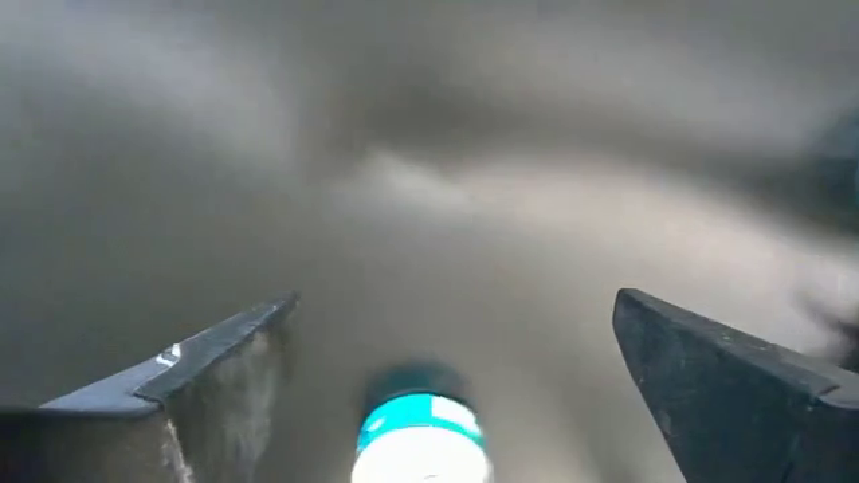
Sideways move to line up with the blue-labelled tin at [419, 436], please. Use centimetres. Left by 1.7 centimetres.
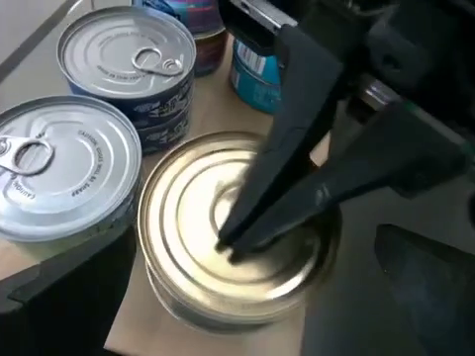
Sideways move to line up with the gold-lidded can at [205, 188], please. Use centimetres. Left by 2.1 centimetres.
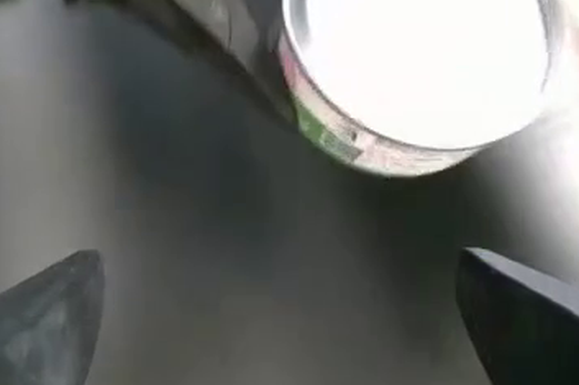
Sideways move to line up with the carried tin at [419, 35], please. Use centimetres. Right by 4.0 centimetres.
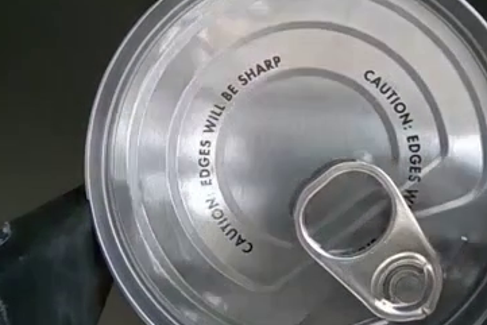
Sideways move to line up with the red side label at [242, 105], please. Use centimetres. Left by 1.6 centimetres.
